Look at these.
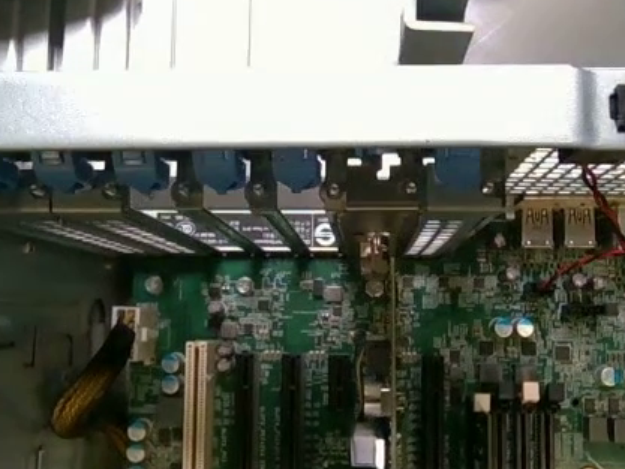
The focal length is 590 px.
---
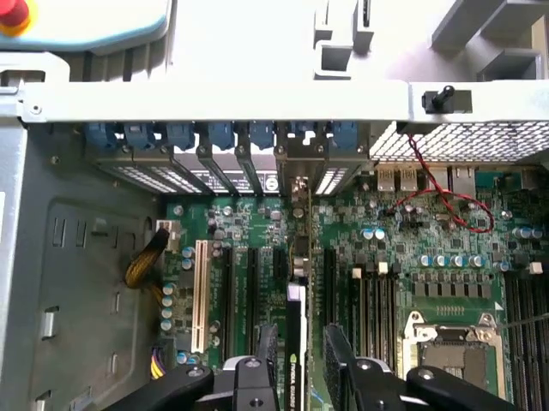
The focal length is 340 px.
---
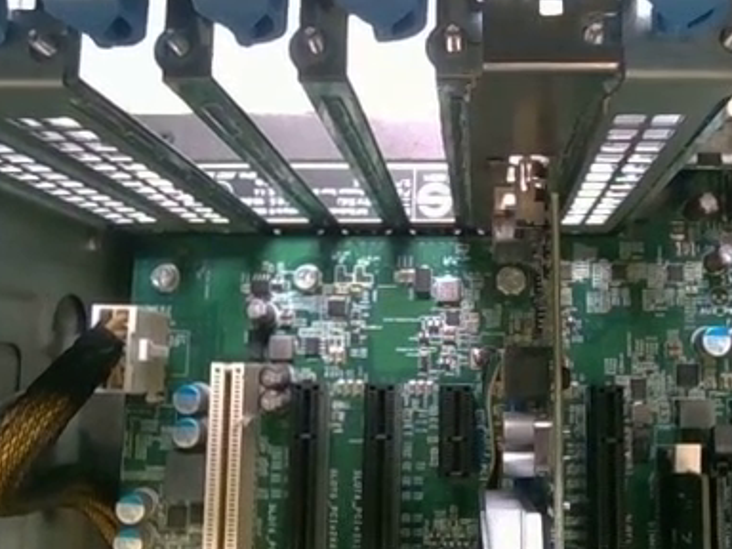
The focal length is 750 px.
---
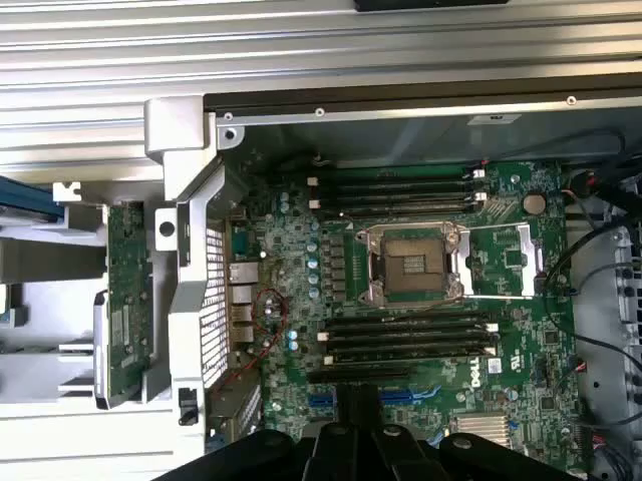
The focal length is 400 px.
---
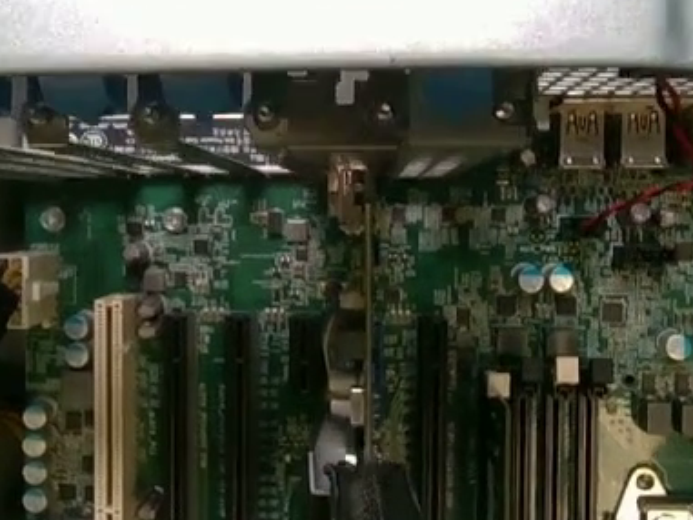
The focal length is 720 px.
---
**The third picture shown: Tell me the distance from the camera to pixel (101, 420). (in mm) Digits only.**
215

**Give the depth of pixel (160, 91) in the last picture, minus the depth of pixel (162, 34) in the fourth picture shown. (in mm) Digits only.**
-272

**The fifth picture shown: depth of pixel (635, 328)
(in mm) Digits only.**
233

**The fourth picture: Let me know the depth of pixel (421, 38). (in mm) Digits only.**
391

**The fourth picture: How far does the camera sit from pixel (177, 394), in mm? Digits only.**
207

